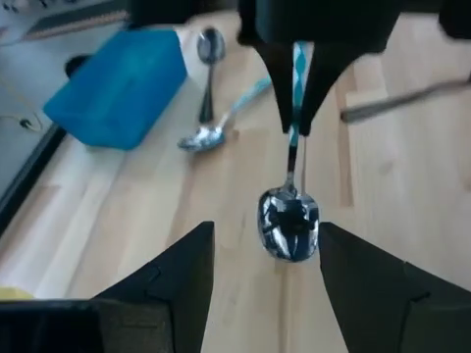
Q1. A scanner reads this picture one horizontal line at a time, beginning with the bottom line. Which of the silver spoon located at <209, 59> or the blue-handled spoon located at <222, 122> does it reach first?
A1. the blue-handled spoon

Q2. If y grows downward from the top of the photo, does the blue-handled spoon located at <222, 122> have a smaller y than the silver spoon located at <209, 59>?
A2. no

